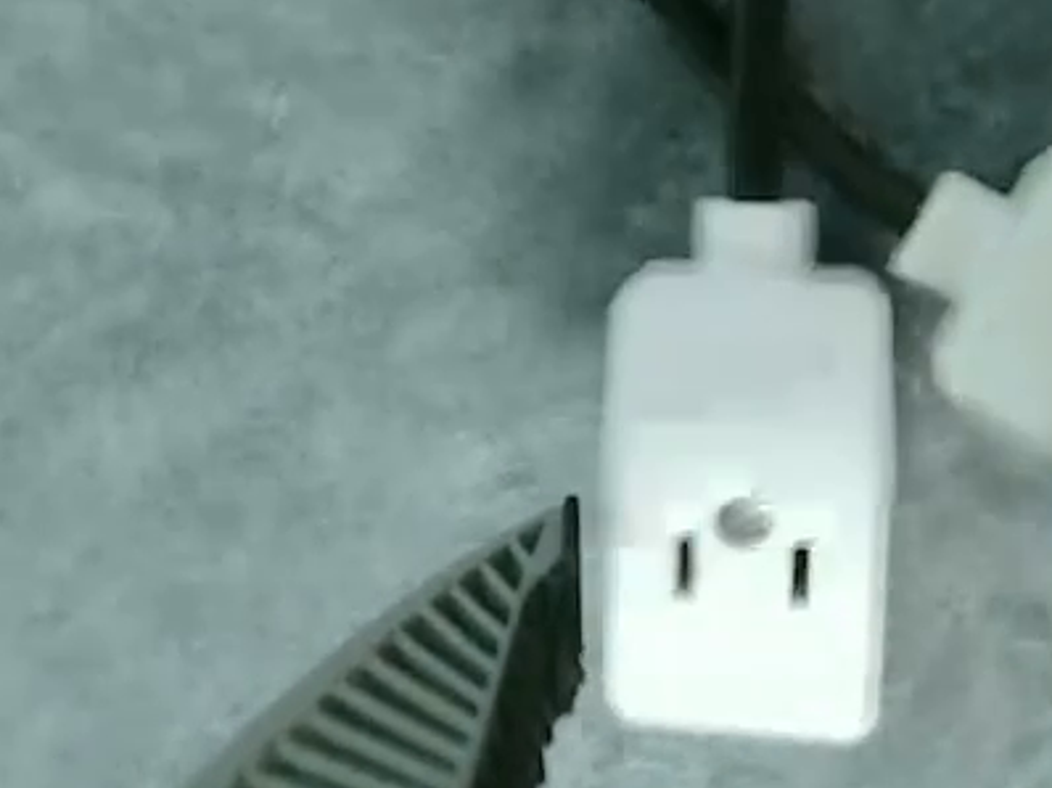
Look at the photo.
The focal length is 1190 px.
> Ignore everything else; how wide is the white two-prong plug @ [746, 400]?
About 3.0cm.
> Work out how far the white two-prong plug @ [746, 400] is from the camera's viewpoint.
About 12.0cm.
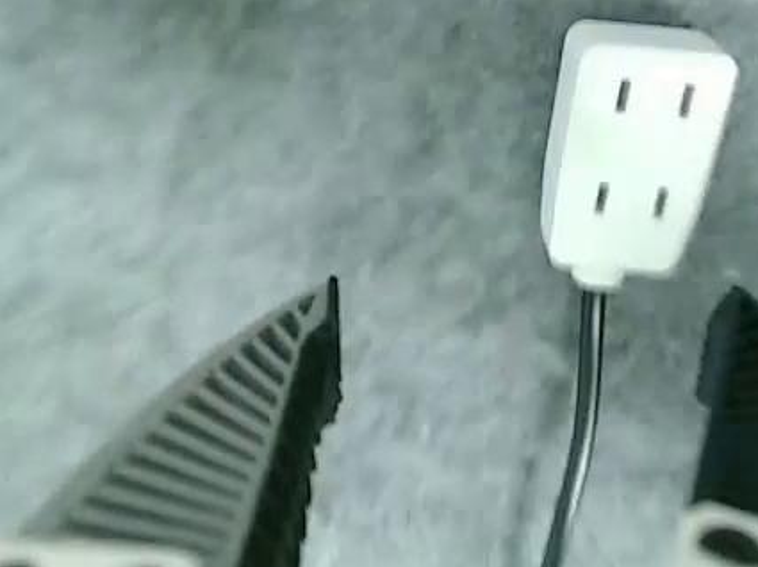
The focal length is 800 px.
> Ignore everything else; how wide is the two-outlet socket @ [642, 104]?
About 3.1cm.
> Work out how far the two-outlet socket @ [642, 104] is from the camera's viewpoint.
About 14.7cm.
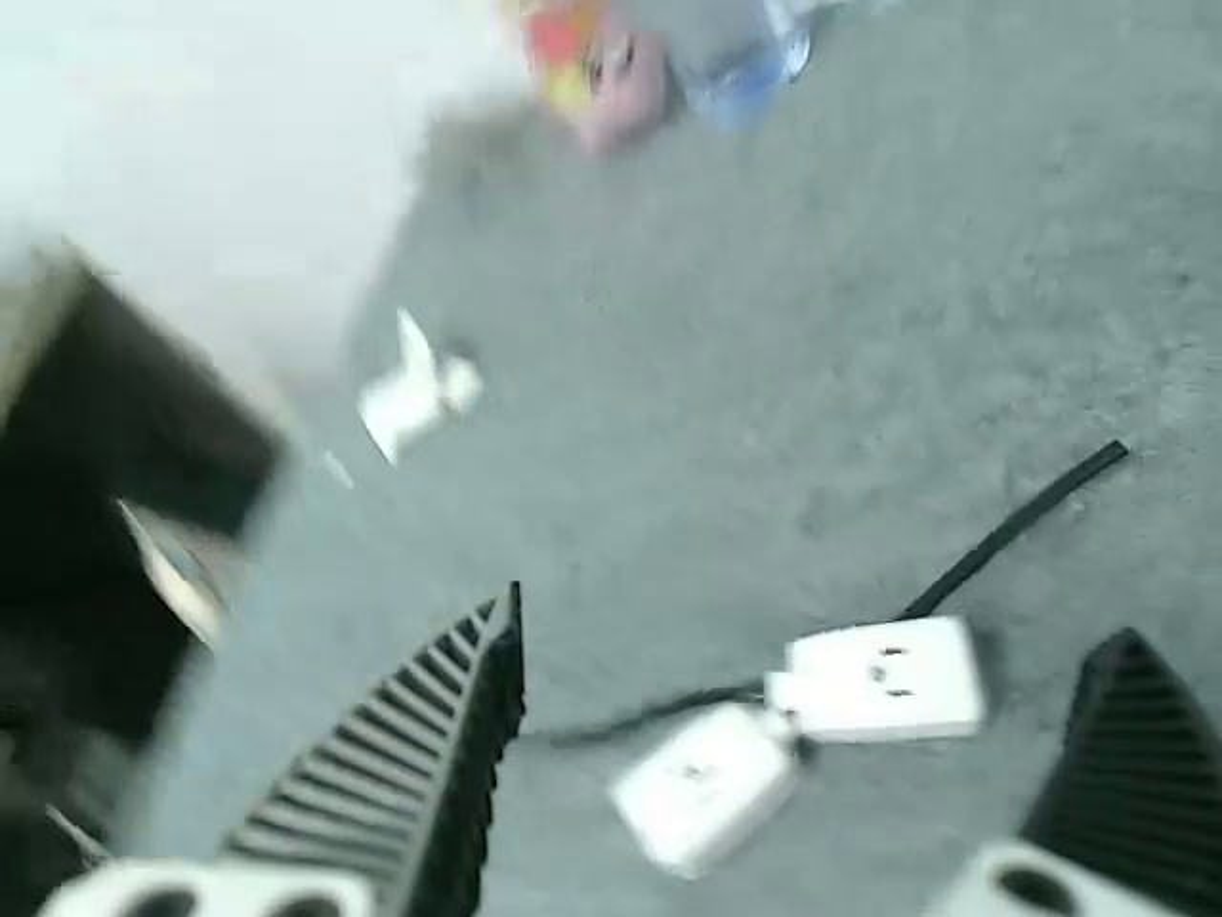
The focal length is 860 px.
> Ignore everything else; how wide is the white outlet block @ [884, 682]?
About 3.1cm.
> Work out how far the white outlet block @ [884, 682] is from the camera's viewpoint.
About 23.7cm.
